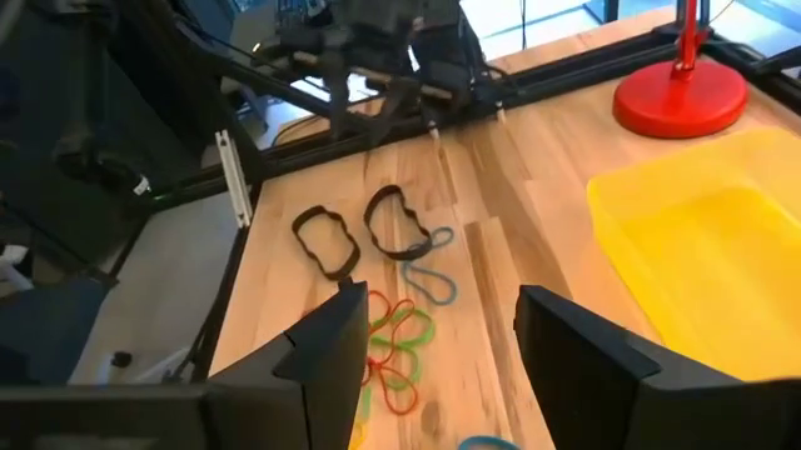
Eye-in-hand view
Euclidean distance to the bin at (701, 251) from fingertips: 38.1 centimeters
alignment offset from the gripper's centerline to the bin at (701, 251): right: 26.6 centimeters / down: 10.0 centimeters
